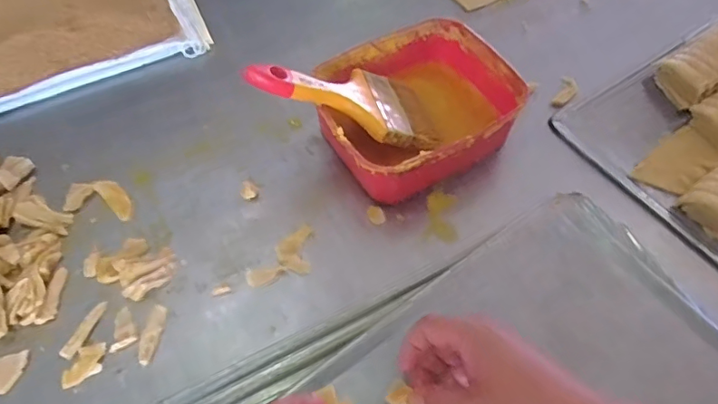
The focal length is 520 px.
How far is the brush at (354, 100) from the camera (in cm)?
52.0
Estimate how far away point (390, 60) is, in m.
0.525
